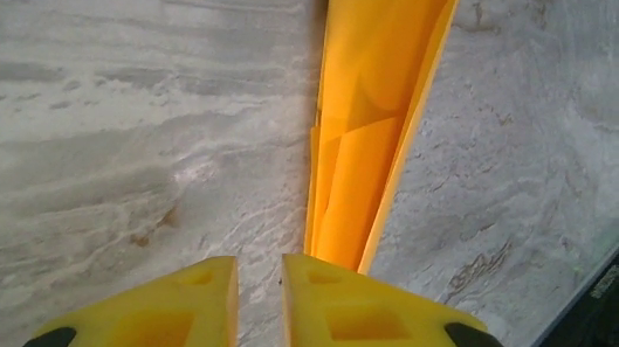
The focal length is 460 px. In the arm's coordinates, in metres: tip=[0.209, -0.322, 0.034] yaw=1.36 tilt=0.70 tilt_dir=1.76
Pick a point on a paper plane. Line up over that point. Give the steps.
Paper plane: pixel (397, 1)
Going straight down, the gripper lands at: (205, 242)
Offset right in the picture: about 0.064 m
Offset up in the picture: about 0.057 m
Picture right, in the arm's axes = (cos(yaw), sin(yaw)) = (cos(1.36), sin(1.36)) = (0.209, 0.978)
Picture up, in the arm's axes = (-sin(yaw), cos(yaw)) = (-0.978, 0.209)
Move = offset right * picture right + offset up * picture up = 0.064 * (0.209, 0.978) + 0.057 * (-0.978, 0.209) = (-0.042, 0.075) m
Target = tip + move = (0.209, -0.322) + (-0.042, 0.075) = (0.167, -0.247) m
Length of the move = sqrt((-0.042)^2 + 0.075^2) = 0.086 m
Lined up before the move (within 0.02 m)? 0.086 >= 0.02, so no
